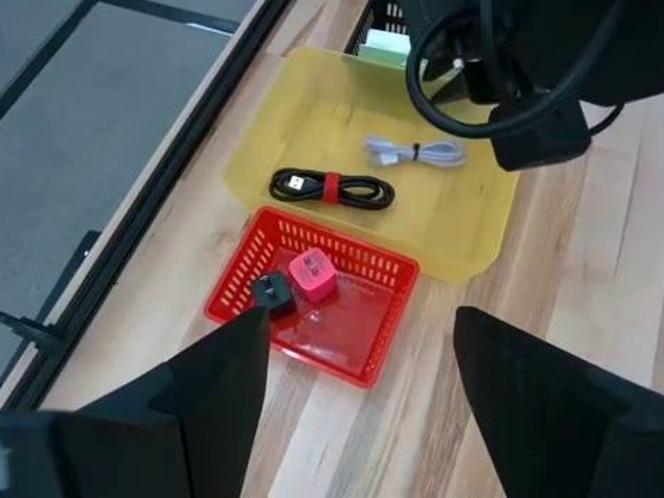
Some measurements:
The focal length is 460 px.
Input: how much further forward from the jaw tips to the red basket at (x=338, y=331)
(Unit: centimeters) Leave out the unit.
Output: 27.1
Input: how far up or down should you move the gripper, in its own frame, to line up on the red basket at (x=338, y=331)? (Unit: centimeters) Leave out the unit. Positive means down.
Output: 15.8
